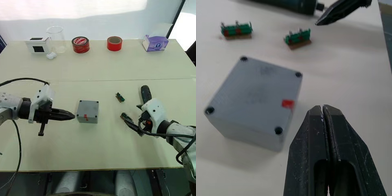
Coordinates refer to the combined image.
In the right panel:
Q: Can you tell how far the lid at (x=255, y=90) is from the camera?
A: 0.150 m.
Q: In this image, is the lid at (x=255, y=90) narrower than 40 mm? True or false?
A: False.
